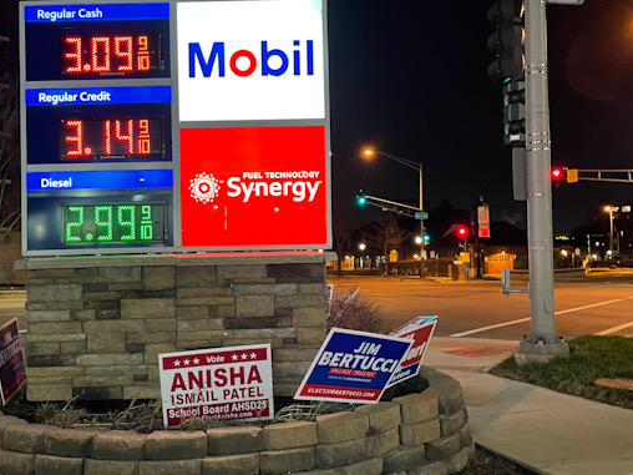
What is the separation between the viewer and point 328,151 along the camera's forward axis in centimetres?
609

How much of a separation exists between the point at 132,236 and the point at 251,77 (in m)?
1.90

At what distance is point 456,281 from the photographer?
1701 inches

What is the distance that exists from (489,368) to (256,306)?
525 centimetres

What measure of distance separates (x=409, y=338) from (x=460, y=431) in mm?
901

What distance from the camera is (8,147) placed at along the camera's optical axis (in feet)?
114

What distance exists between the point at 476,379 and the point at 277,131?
194 inches

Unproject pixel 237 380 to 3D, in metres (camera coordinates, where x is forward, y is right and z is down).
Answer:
(5.14, -0.64, 1.16)

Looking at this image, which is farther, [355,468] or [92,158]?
[92,158]

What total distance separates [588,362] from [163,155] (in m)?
6.61

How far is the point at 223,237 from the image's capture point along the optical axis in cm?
602

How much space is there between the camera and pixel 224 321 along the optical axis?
5.87m

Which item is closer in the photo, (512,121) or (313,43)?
(313,43)

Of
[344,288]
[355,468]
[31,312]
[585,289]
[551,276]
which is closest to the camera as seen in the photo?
[355,468]

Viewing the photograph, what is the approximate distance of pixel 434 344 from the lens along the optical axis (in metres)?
13.0

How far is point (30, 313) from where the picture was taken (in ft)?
18.8

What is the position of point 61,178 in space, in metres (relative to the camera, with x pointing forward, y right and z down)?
(5.90, -2.39, -0.55)

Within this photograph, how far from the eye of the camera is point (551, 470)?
516cm

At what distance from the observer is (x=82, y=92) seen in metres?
5.95

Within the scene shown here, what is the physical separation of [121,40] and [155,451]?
3808mm

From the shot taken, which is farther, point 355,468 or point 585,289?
point 585,289

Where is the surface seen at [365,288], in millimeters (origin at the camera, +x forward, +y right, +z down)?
(34521, 2644, 2756)

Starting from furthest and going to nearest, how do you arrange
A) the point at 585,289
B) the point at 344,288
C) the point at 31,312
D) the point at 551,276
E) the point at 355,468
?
the point at 585,289 > the point at 344,288 > the point at 551,276 > the point at 31,312 > the point at 355,468
